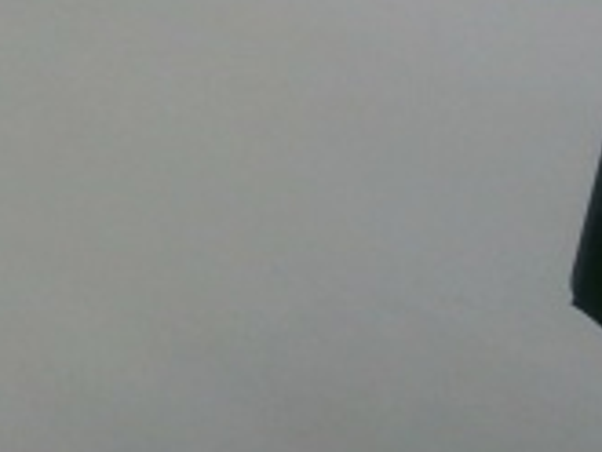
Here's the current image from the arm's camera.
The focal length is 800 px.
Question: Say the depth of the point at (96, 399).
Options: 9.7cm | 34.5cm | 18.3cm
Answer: 18.3cm

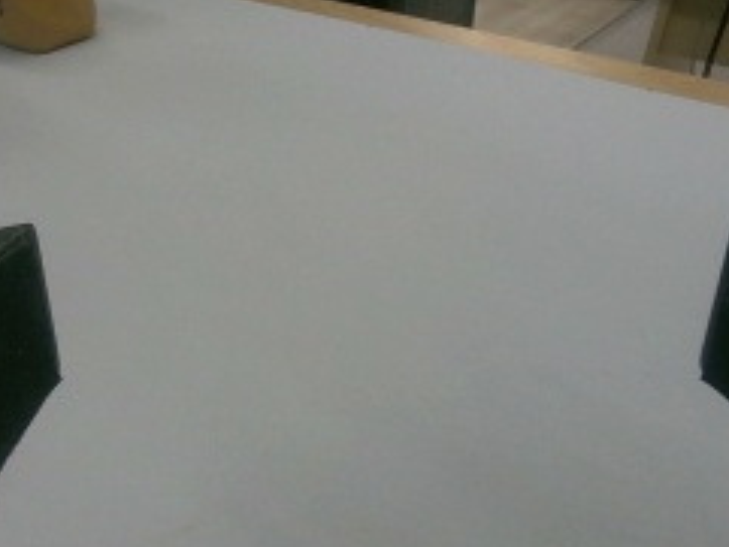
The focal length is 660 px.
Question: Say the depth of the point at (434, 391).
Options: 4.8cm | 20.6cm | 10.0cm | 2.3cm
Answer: 20.6cm

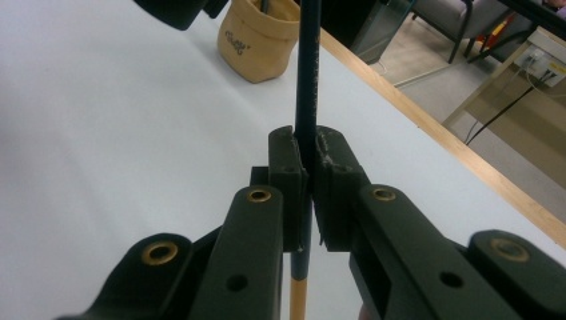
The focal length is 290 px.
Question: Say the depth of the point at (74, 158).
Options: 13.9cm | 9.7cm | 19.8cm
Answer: 19.8cm

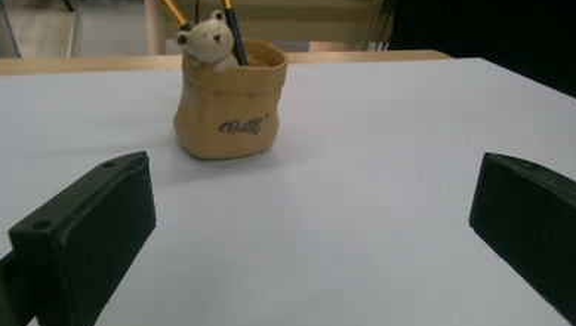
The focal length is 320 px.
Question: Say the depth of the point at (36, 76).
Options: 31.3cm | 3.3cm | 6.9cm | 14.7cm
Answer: 31.3cm

